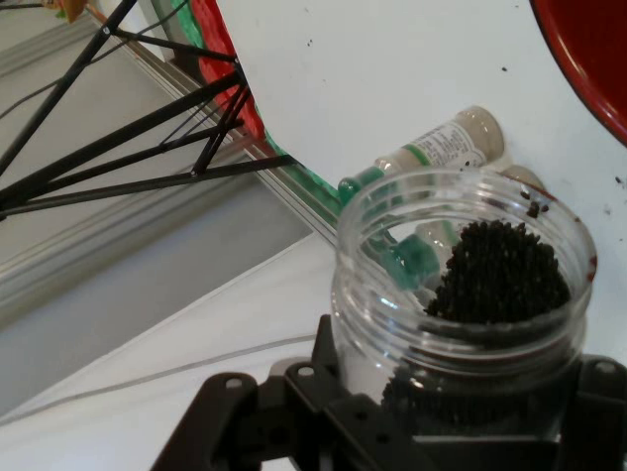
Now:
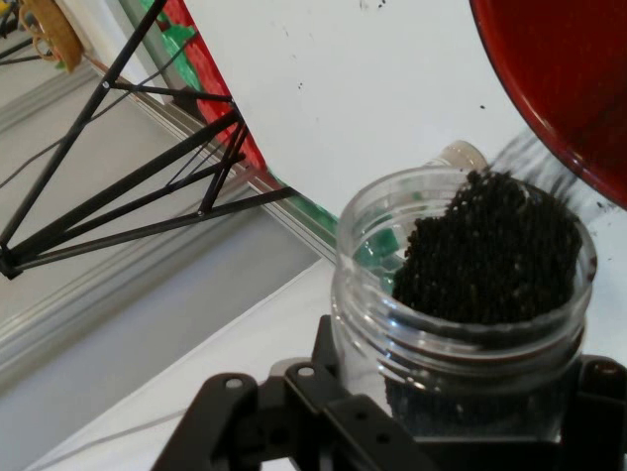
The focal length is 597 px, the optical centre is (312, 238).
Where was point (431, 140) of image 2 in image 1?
[443, 106]
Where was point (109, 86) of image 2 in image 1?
[109, 33]
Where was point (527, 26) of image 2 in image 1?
out of view
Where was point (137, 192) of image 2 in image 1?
[128, 149]
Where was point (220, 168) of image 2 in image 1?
[216, 132]
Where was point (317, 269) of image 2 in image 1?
[309, 243]
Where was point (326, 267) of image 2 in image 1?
[319, 243]
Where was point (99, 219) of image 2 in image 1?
[89, 172]
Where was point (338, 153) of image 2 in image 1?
[342, 118]
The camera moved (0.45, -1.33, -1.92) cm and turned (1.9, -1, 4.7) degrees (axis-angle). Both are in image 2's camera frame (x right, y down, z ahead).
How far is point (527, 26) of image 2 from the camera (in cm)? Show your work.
In image 1: out of view, so can't triangulate
Depth by eye ≈ 22.5 cm
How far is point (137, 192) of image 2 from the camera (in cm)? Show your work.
In image 1: (128, 149)
Lens distortion: small
With the camera's turn undone = (128, 149) rotated by (-1.9, 1, -4.7) degrees = (134, 184)
Shift in y = 184 − 192 = -8 px, too small to triangulate
Depth by eye ≈ 149.3 cm
